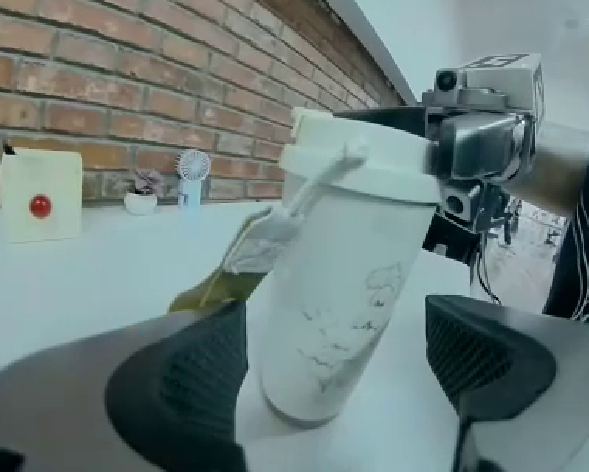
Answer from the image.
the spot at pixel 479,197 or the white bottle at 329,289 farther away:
The spot at pixel 479,197.
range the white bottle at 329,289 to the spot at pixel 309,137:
2.5 in.
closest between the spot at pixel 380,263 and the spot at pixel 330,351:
The spot at pixel 380,263.
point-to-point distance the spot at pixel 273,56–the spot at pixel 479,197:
24.3 in.
